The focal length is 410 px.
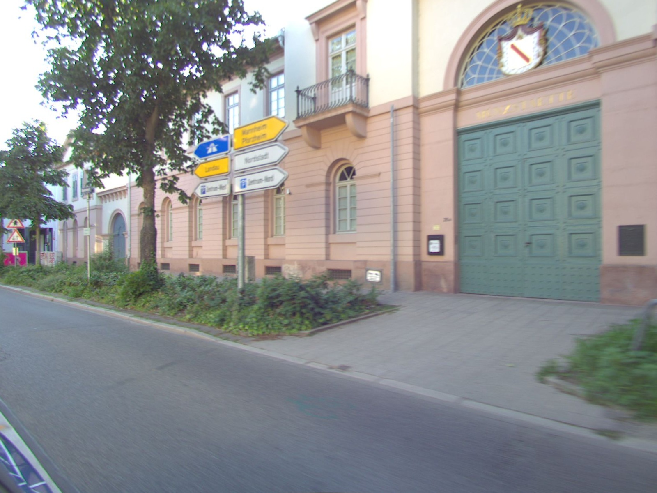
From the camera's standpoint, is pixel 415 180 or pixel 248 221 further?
pixel 248 221

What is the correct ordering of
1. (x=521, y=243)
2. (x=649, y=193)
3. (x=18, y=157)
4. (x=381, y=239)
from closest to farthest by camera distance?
(x=649, y=193), (x=521, y=243), (x=381, y=239), (x=18, y=157)

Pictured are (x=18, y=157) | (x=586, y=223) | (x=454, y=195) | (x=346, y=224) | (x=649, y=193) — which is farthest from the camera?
(x=18, y=157)

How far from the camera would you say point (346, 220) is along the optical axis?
13.9 metres

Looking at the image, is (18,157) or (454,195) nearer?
(454,195)

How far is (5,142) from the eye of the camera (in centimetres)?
1994

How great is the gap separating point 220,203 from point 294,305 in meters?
12.8

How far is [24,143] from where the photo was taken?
64.3 feet

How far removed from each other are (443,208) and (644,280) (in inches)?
190

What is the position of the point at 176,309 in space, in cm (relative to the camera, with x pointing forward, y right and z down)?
(991, -366, 148)

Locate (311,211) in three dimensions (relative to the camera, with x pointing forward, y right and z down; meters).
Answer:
(14.40, -0.58, -1.20)

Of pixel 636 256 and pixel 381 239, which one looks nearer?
pixel 636 256

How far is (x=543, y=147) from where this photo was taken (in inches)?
396

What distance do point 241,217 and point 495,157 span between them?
36.1 ft

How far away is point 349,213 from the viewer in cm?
1379

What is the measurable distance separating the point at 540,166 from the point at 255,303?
7.65 metres

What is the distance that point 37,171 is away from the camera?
20.2m

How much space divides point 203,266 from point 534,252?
14912 mm

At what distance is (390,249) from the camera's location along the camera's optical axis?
12201mm

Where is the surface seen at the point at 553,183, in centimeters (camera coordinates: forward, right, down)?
(994, 546, -148)

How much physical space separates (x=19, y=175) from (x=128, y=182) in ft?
24.3

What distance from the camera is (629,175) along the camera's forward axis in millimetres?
8708

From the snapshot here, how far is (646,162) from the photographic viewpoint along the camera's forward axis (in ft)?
27.9
